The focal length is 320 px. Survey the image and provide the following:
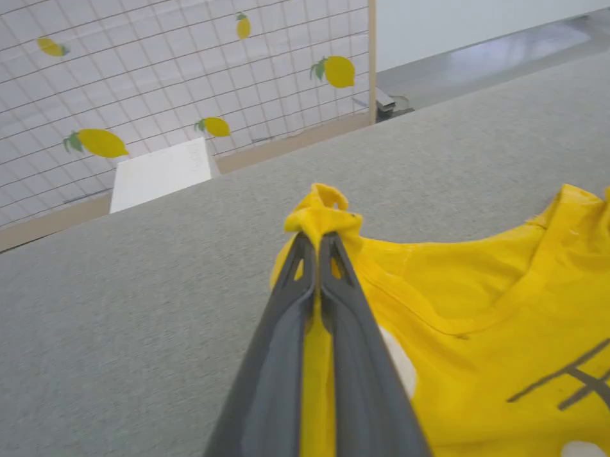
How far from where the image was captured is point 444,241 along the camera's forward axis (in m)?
0.222

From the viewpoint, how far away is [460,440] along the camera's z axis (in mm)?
142

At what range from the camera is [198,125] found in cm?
75.3

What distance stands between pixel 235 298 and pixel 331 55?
693 millimetres

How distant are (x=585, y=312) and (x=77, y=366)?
1.008 ft

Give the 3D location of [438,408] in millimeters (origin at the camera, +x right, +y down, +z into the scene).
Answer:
(64, 87, 153)

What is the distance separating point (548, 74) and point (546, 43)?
3.513ft

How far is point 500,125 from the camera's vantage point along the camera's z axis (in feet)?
0.995

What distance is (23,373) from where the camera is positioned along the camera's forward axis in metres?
0.216

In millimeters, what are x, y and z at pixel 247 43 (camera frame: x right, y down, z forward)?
(-123, -396, 656)

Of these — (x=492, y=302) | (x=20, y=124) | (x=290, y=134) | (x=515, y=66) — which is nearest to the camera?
(x=492, y=302)

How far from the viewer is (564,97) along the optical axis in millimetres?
322

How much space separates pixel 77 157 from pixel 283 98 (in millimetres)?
500

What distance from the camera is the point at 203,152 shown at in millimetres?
733

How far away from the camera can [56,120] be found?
0.644m

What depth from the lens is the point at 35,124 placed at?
0.636 m

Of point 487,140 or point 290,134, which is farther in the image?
point 290,134

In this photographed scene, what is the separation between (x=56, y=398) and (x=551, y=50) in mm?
1541

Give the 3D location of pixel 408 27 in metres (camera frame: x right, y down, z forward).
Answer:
(0.308, -0.597, 0.906)

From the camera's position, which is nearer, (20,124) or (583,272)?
(583,272)

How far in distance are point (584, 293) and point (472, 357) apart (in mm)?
72

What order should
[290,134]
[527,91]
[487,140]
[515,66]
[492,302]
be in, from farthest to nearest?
[515,66]
[290,134]
[527,91]
[487,140]
[492,302]

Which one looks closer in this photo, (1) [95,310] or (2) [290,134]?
(1) [95,310]
